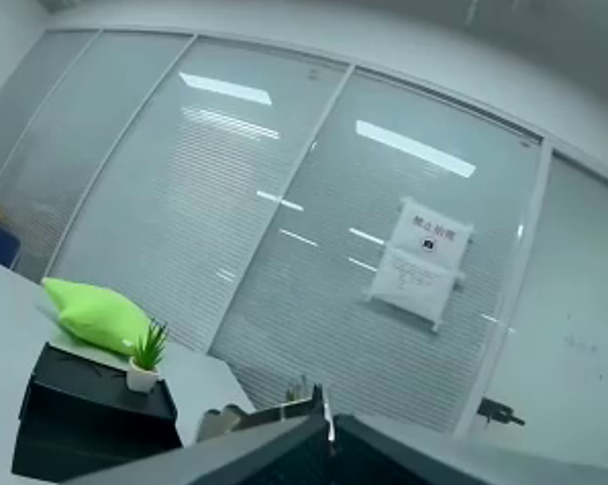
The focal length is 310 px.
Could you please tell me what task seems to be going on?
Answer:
Unclear; the gripper isn't visibly handling anything
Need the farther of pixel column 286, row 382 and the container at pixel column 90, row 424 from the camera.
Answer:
pixel column 286, row 382
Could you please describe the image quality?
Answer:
Slightly blurry, with wide-angle distortion
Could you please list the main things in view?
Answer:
Green cushion, potted plant, black box-like stand, glass partition, paper signs, gripper
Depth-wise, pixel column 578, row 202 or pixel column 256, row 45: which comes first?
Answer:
pixel column 578, row 202
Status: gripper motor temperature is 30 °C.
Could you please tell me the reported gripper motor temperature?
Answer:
30 °C
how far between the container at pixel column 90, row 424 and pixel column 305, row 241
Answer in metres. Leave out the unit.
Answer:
1.025
